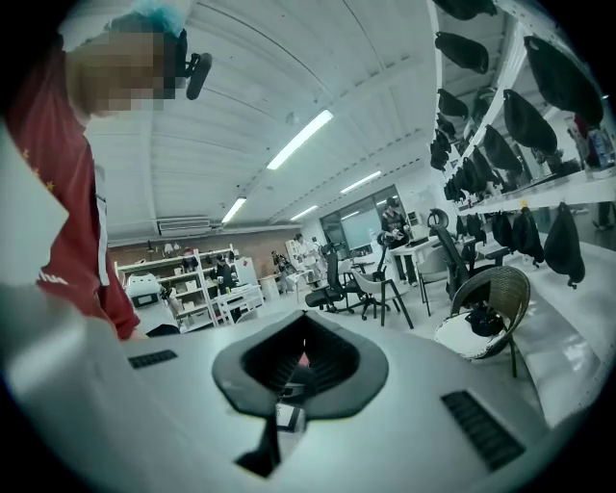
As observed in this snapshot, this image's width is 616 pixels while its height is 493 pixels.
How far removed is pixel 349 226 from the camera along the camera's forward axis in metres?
4.77

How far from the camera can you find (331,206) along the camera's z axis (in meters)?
4.96

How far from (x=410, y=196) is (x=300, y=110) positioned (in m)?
4.12

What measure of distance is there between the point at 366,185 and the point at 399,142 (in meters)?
1.92

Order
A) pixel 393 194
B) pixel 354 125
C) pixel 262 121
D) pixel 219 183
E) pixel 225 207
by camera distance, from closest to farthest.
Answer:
pixel 262 121 < pixel 354 125 < pixel 219 183 < pixel 225 207 < pixel 393 194

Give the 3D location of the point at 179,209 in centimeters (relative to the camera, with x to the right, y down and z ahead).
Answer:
(-303.2, -74.6, 274.3)

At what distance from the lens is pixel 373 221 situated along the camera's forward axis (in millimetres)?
4516

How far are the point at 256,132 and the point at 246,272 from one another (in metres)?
3.63

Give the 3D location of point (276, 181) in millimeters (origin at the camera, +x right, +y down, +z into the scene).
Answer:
(-716, -1389, 3212)

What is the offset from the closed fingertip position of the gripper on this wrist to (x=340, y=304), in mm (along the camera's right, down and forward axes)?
(617, 1133, 2419)

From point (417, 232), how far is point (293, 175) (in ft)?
13.29

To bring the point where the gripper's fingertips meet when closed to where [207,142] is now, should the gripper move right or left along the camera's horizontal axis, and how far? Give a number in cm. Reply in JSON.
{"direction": "left", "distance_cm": 139.4}

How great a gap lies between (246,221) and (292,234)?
1802 mm

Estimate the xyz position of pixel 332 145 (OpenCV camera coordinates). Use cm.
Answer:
(48.8, -184.2, 249.8)

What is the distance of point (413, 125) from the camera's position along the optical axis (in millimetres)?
2137

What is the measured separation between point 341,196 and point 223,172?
3.92 metres

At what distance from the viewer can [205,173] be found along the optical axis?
2.13m

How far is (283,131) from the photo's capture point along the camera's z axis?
185.1 cm

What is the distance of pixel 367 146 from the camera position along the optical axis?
9.027ft

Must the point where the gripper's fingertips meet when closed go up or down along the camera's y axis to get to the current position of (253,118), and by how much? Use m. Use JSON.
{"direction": "up", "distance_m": 1.638}

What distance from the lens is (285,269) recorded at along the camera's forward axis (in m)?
4.60

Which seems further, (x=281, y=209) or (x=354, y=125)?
(x=281, y=209)

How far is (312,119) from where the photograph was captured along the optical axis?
4.591 ft

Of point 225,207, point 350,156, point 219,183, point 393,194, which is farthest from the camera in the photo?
point 393,194

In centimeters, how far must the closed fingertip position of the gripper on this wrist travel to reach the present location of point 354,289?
205.6

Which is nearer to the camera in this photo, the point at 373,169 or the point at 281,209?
the point at 373,169

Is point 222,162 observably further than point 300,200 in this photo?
No
